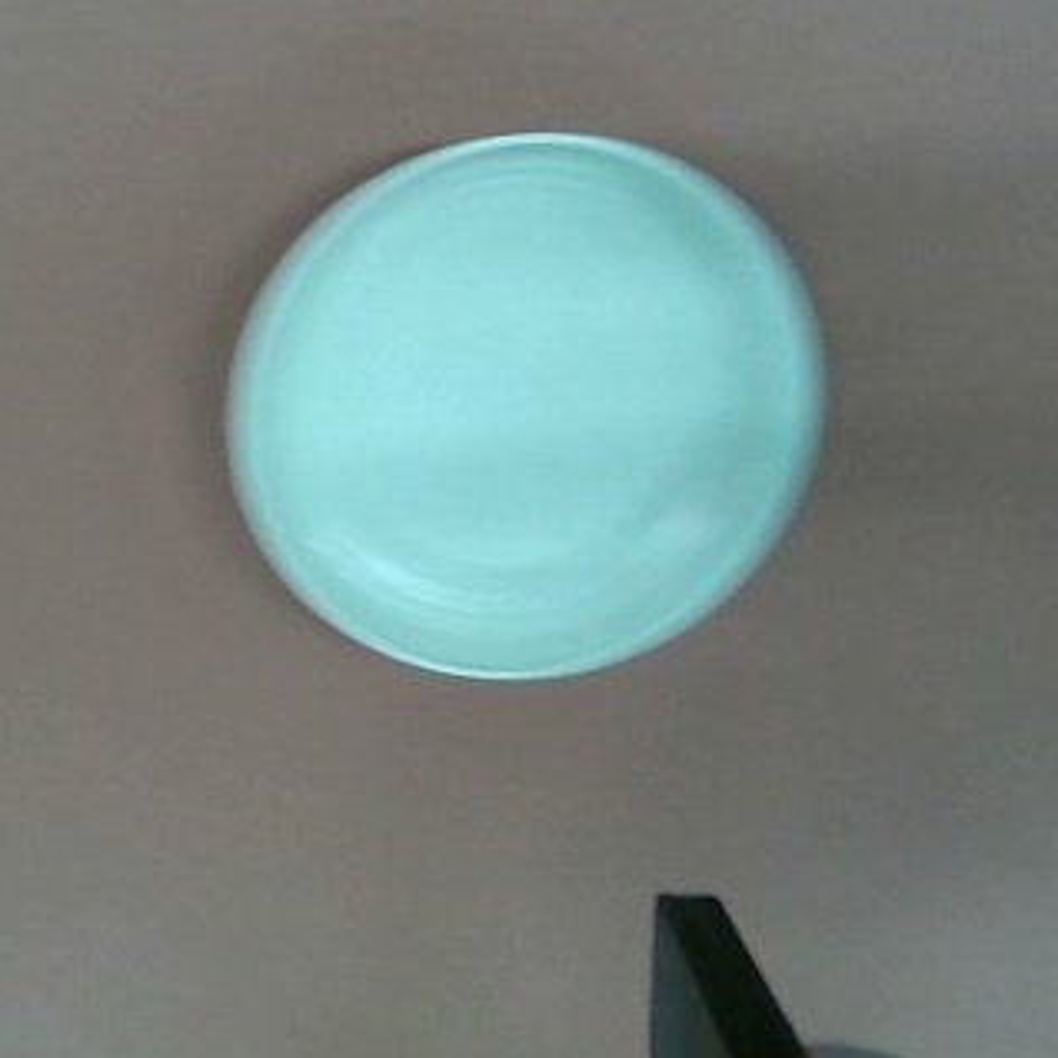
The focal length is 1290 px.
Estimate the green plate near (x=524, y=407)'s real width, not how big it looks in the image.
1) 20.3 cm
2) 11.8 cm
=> 1
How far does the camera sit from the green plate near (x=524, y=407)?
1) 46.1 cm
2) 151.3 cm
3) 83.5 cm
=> 1
